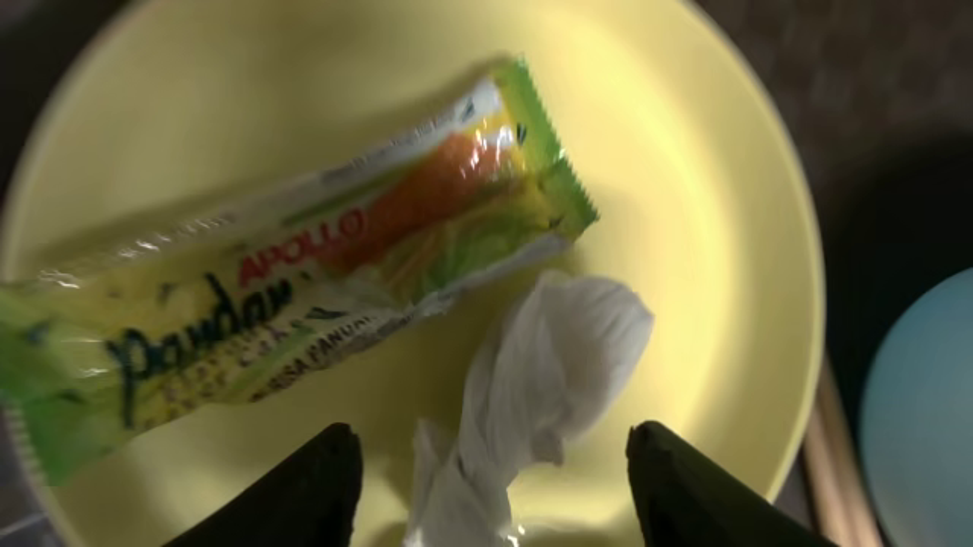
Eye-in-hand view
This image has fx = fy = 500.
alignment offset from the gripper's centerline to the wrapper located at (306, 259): left 43mm, then up 23mm
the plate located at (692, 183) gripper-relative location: right 56mm, then up 35mm, then forward 61mm
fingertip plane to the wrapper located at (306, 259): 37mm
